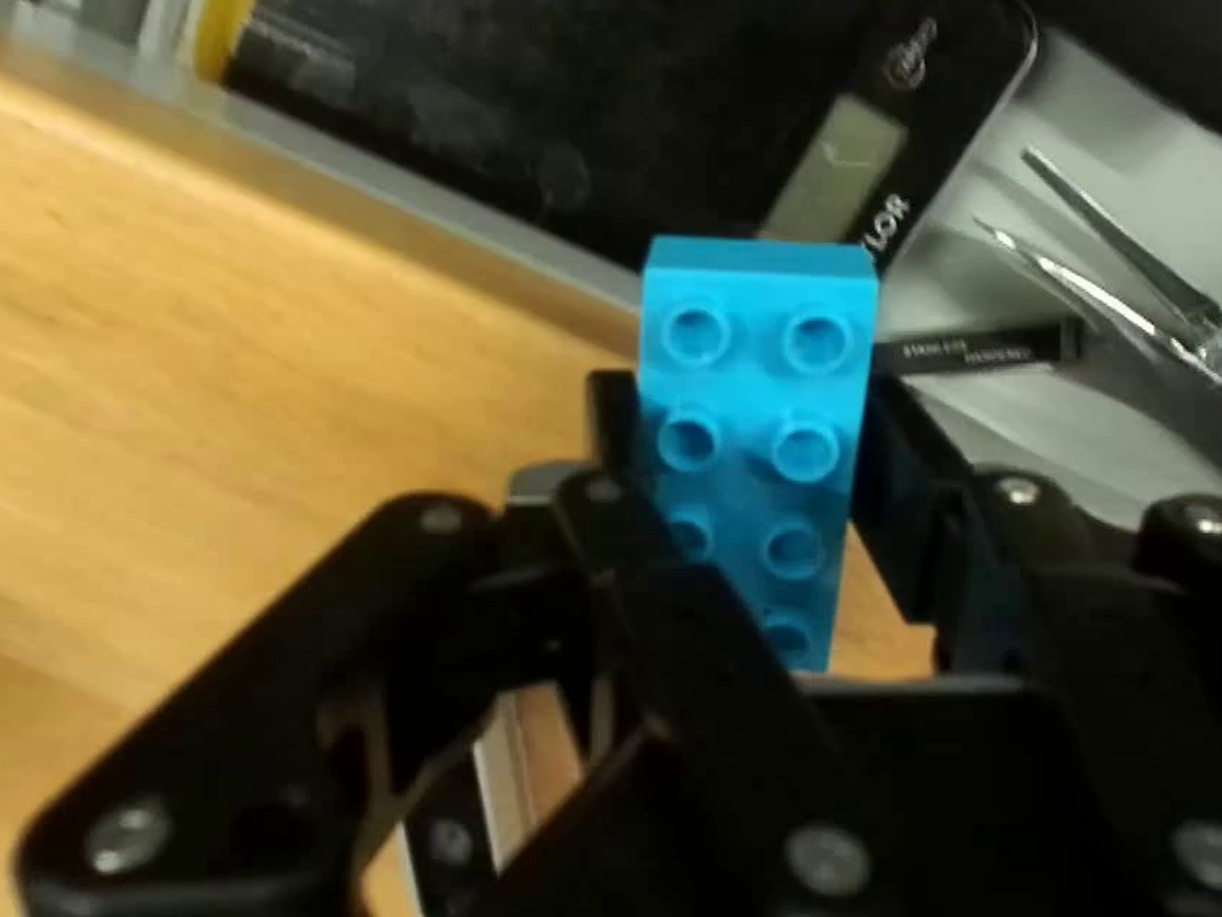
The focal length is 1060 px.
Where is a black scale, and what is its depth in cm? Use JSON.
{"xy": [648, 50], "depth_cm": 31.7}
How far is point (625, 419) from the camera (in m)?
0.161
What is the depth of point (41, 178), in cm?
21.5
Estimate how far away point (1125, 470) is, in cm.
35.7
